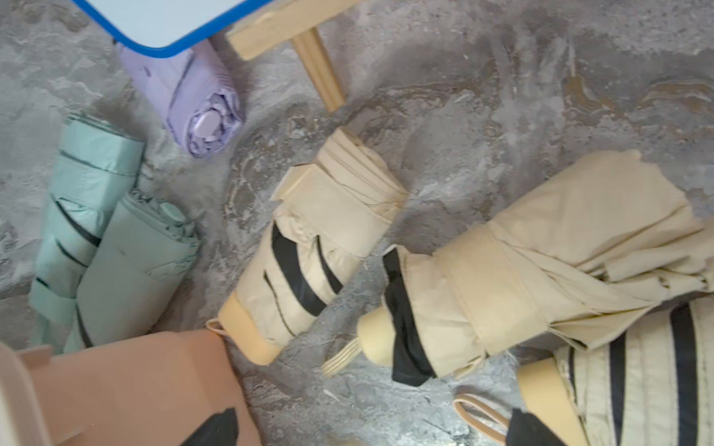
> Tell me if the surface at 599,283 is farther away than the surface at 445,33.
No.
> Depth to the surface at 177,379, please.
Approximately 22.4 cm.
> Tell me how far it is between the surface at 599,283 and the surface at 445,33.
Approximately 17.2 cm.
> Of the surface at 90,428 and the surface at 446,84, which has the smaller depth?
The surface at 90,428.
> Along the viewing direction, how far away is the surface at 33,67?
Approximately 38.3 cm.
